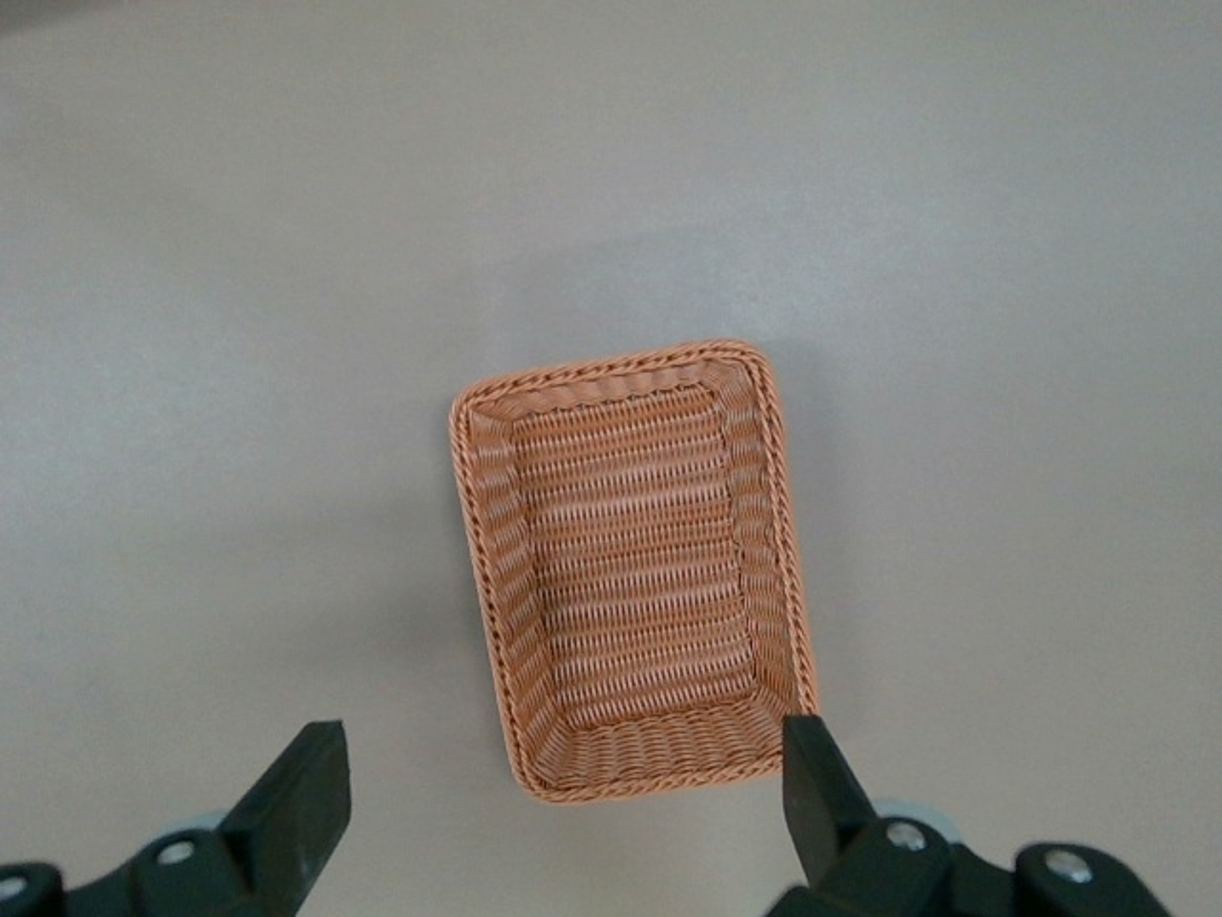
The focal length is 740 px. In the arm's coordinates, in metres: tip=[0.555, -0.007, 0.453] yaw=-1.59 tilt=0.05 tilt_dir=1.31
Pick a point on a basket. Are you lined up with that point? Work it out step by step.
Basket: pixel (625, 486)
Going straight down, the gripper lands at: (625, 478)
Gap right in the image ≈ 0.000 m
Gap up in the image ≈ -0.007 m
Image right, in the arm's axes = (cos(yaw), sin(yaw)) = (cos(-1.59), sin(-1.59)) = (-0.019, -1.000)
Image up, in the arm's axes = (-sin(yaw), cos(yaw)) = (1.000, -0.019)
Move = gap right · image right + gap up · image up = 0.000 · (-0.019, -1.000) + (-0.007) · (1.000, -0.019) = (-0.007, 0.000) m
Target = tip + move = (0.555, -0.007) + (-0.007, 0.000) = (0.548, -0.007) m
Length of the move = √((-0.007)² + 0.000²) = 0.007 m
Lined up (within 0.02 m)? 0.007 < 0.02, so yes
